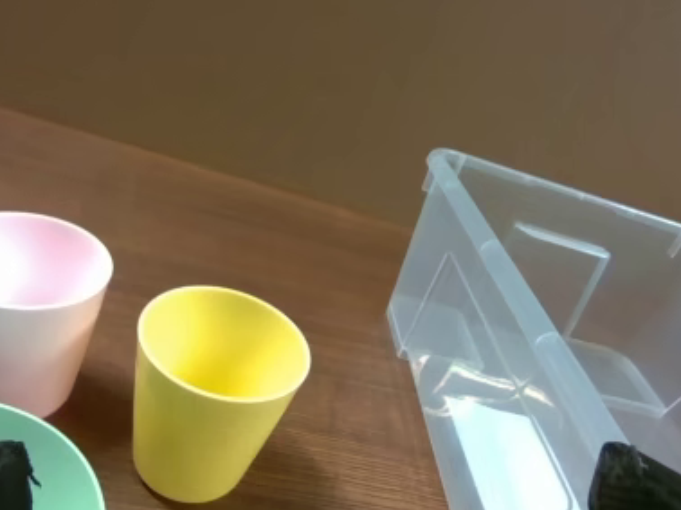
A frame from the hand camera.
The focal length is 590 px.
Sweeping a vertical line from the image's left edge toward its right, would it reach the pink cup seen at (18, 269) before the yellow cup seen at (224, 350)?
yes
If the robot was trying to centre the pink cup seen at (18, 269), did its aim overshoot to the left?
no
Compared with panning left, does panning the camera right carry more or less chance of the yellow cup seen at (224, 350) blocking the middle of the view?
less
